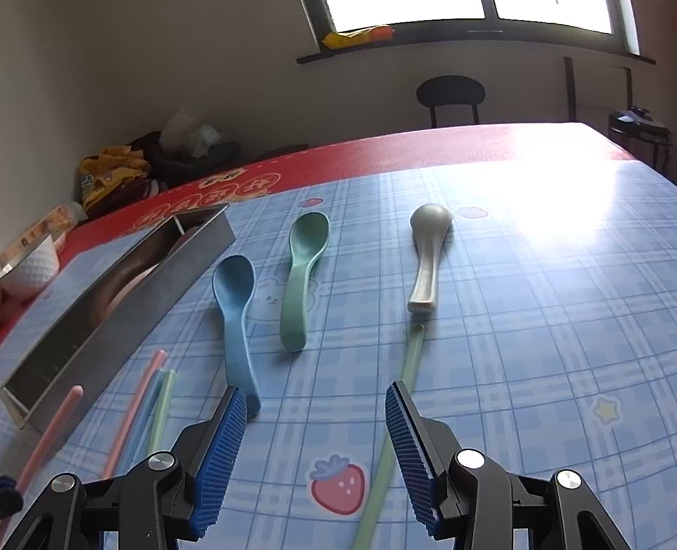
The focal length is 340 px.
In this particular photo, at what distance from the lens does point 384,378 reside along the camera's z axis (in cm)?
17.4

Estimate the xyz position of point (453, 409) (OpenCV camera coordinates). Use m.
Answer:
(0.056, 0.062, 0.149)

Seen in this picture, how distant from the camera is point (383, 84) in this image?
113.4 cm

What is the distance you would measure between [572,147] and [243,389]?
1.726 feet

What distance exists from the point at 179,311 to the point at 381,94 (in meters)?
1.171

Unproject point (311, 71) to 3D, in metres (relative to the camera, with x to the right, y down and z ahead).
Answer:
(-0.083, -0.763, 1.128)

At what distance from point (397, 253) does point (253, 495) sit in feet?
0.651

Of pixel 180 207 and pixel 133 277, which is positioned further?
pixel 180 207

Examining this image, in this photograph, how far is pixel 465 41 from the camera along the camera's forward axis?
998mm

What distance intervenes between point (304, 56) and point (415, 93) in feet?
1.395

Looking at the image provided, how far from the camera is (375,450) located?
142 millimetres

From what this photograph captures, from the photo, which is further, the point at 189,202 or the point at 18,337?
the point at 189,202

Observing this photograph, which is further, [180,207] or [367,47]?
[367,47]

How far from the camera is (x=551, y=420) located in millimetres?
129

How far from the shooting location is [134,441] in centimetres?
16.6

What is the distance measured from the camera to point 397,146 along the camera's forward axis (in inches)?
20.18

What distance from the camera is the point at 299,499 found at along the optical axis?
0.128 m

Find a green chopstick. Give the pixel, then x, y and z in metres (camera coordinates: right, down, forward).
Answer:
(374, 494), at (0.017, 0.091, 0.123)
